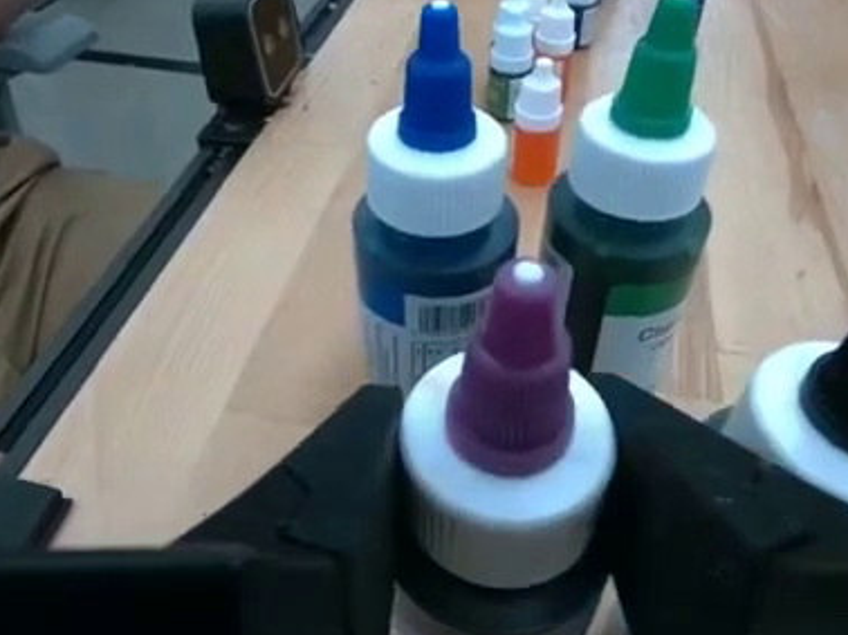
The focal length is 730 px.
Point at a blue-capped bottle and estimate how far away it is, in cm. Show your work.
Position in the image: (434, 216)
Edge pixels: (360, 200), (503, 190)
Size in the image = √((503 - 360)² + (200 - 190)²) = 143 px
True size ≈ 2.8 cm
Distance = focal length · true size / size in the image = 730 · 2.8 / 143 = 14.3 cm
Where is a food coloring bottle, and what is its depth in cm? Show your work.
Position in the image: (508, 434)
Edge pixels: (405, 464), (611, 474)
Size in the image = √((611 - 405)² + (474 - 464)²) = 206 px
True size ≈ 2.4 cm
Distance = focal length · true size / size in the image = 730 · 2.4 / 206 = 8.5 cm
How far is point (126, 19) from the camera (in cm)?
232.2
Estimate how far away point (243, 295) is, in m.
0.242
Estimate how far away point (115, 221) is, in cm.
63.0
